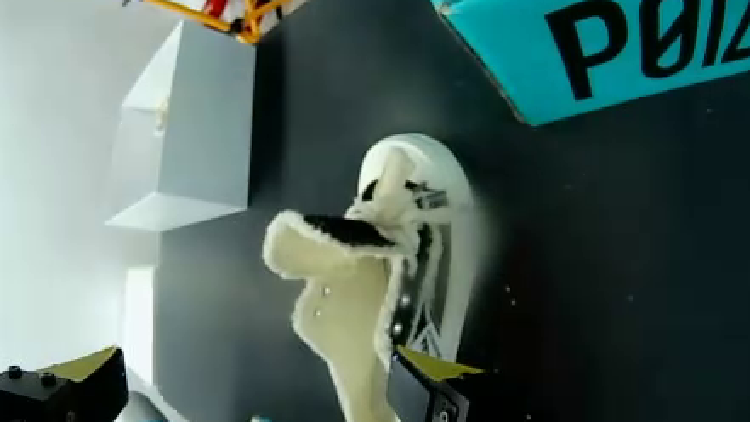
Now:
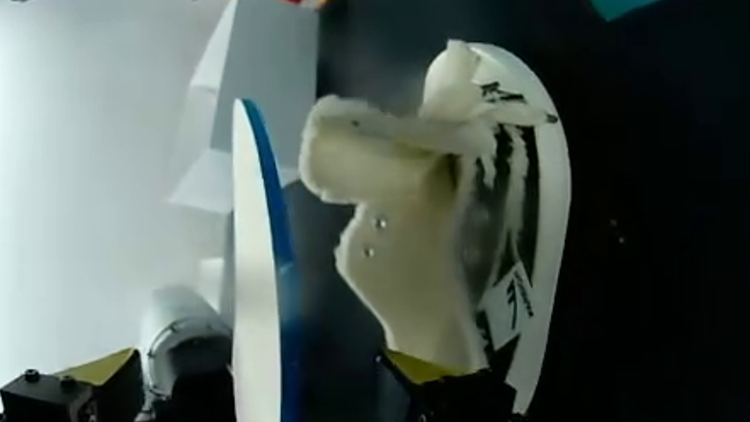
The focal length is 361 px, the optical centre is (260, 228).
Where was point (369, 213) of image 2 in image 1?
[317, 285]
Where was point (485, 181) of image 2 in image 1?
[409, 273]
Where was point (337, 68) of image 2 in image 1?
[274, 106]
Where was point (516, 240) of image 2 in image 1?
[429, 308]
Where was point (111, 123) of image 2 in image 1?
[38, 132]
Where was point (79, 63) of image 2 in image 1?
[6, 70]
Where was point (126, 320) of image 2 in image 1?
[62, 332]
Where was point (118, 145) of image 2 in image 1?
[44, 155]
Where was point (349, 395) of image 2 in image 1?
[297, 406]
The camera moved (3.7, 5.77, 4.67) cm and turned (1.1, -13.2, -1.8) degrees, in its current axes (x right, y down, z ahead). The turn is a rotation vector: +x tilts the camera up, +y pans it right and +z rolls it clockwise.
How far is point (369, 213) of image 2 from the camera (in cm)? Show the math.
Match in image 1: (317, 285)
Lens distortion: small
Without the rotation = (317, 285) rotated by (-1.1, 13.2, 1.8) degrees = (405, 299)
Disparity in y = 299 − 213 = 86 px
Pixels from centre = 299 − 228 = 71 px
Depth = (focal length × move down − pixels from centre × move ahead) ÷ disparity = (361 × 5.77 − 71 × 4.67) ÷ 86 = (2082.97 − 331.57) ÷ 86 = 1751.4 ÷ 86 = 20.4 cm
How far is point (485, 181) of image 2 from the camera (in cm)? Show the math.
Match in image 1: (409, 273)
Lens distortion: too large to triangulate
Depth ≈ 13.8 cm
